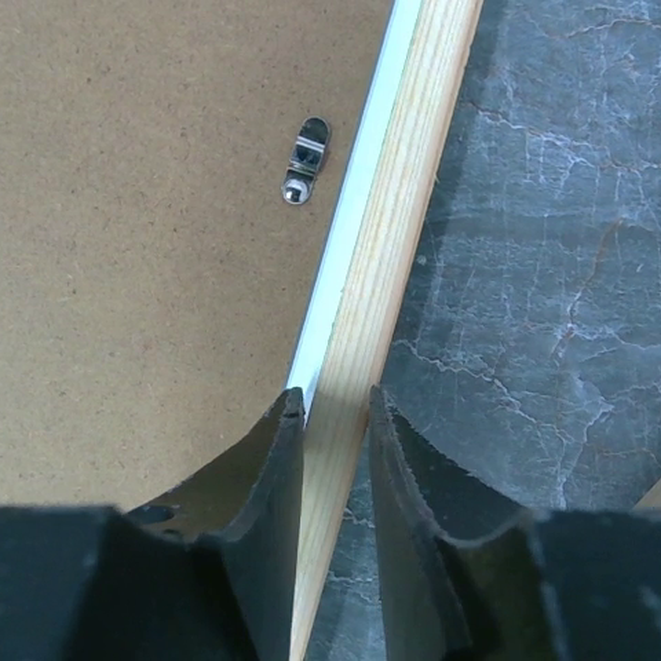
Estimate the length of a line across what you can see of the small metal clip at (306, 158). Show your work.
Physical size ≈ 2.5 cm
Edge pixels: (293, 202), (319, 118)
Apparent size = sqrt((319 - 293)^2 + (202 - 118)^2) = 88 px
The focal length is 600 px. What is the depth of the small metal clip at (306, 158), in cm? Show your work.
Distance = focal length * physical size / apparent size = 600 * 2.5 / 88 = 17.0 cm
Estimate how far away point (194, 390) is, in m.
0.170
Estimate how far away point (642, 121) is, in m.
0.166
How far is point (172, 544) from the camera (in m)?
0.041
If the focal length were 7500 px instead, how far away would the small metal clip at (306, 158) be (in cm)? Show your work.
Distance = focal length * physical size / apparent size = 7500 * 2.5 / 88 = 213.1 cm
